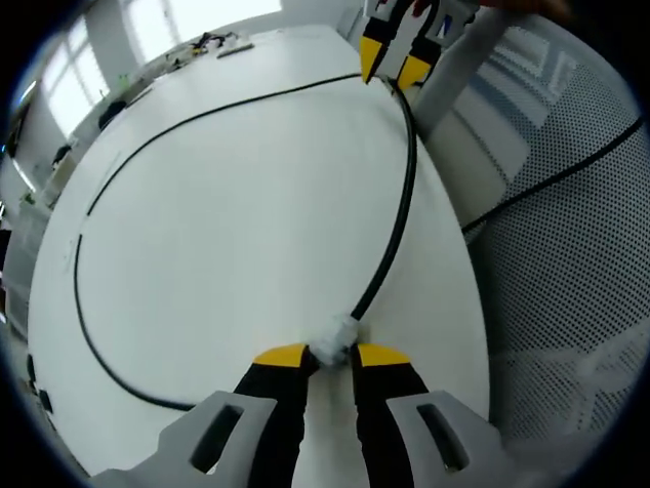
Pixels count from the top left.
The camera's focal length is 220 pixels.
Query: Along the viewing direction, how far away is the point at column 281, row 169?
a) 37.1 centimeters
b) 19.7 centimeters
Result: b
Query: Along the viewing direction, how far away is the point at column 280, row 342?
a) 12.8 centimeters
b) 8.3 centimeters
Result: a
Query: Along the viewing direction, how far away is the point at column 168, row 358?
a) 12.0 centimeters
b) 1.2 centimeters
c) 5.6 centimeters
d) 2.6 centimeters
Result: a
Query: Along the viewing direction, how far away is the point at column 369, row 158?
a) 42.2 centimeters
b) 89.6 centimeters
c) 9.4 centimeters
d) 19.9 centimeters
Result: d
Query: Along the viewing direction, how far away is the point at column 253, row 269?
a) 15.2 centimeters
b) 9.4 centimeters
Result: a
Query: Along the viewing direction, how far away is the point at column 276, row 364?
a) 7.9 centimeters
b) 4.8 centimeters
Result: a
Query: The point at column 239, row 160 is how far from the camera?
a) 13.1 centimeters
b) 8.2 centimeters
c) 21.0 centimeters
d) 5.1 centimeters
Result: c
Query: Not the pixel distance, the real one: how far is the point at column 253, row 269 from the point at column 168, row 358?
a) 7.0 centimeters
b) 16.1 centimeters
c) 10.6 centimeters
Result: c
